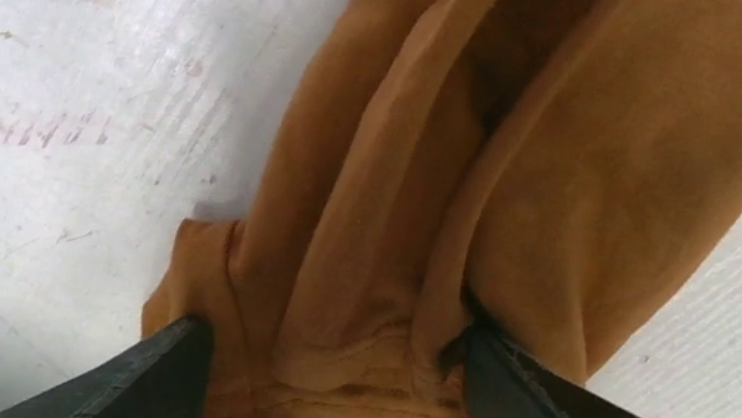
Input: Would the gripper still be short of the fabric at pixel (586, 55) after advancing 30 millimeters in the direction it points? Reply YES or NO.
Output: NO
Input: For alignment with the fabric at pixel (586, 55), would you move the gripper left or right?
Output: Right, judging by the image.
